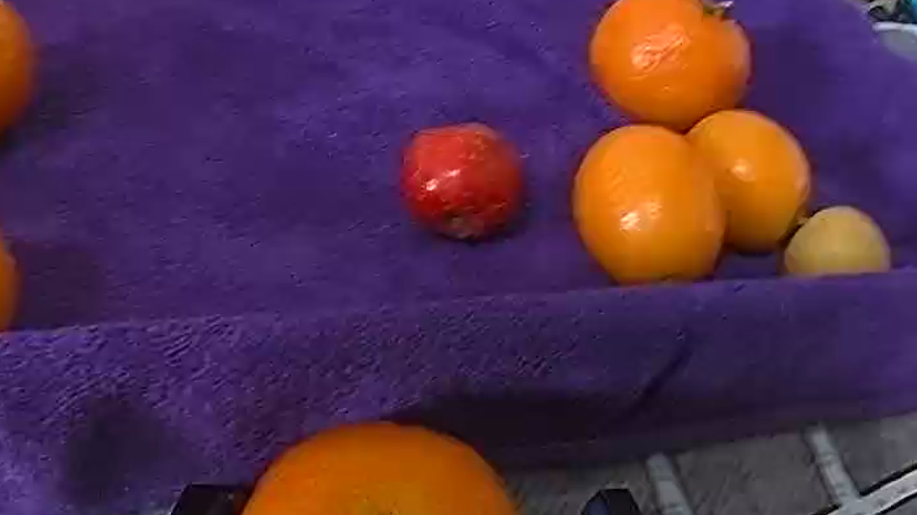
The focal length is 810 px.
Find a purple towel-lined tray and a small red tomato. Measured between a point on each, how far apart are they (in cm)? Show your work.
Purple towel-lined tray: pixel (251, 17), depth ≈ 20.9 cm
Small red tomato: pixel (461, 176), depth ≈ 15.7 cm
Difference across the image ≈ 7.6 cm
Depth difference = 20.9 - 15.7 = 5.2 cm
Total distance = sqrt(difference across the image^2 + depth difference^2) = sqrt(7.6^2 + 5.2^2) = 9.2 cm
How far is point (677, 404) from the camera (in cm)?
13.4
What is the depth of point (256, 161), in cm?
17.2
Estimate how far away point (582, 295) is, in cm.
11.9
